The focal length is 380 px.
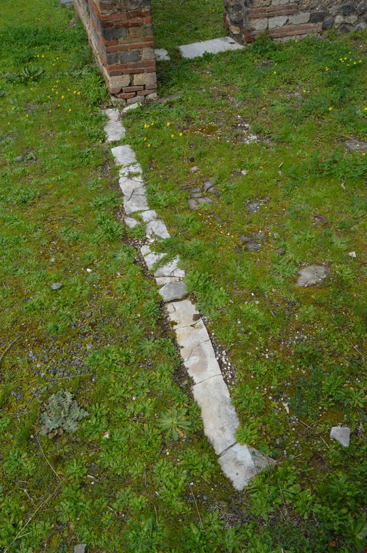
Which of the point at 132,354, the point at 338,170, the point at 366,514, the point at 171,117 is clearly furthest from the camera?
the point at 171,117

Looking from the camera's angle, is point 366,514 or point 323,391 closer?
point 366,514

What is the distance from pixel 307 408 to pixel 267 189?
9.06 ft

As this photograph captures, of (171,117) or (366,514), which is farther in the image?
(171,117)

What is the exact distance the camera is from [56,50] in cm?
817

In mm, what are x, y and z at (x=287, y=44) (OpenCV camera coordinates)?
(2058, -4591, 7504)

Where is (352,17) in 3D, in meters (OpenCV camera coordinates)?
(3.42, -5.25, 7.69)

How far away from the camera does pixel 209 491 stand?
2535 millimetres

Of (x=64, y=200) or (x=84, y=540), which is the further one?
(x=64, y=200)

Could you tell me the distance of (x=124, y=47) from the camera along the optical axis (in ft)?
18.7

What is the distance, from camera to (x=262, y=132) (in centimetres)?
554

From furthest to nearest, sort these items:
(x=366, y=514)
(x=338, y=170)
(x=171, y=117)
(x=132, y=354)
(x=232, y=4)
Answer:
(x=232, y=4) → (x=171, y=117) → (x=338, y=170) → (x=132, y=354) → (x=366, y=514)

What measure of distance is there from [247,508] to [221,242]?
2.50 metres

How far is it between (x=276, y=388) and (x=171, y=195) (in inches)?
106

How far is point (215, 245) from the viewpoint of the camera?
4.09 m

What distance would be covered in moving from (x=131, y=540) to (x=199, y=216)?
10.4ft

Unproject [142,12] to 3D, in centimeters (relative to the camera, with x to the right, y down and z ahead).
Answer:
(-59, -378, 544)

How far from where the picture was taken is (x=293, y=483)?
99.0 inches

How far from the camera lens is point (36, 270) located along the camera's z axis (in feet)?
13.1

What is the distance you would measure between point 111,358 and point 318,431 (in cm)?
172

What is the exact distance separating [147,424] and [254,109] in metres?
5.05

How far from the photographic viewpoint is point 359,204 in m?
4.29

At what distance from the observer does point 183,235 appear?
424 centimetres
